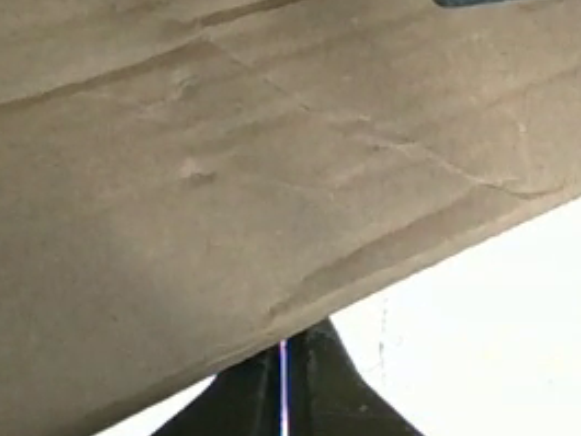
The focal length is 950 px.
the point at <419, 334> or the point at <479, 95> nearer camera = The point at <479, 95>
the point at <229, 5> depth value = 12 cm
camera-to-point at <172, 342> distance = 11 cm
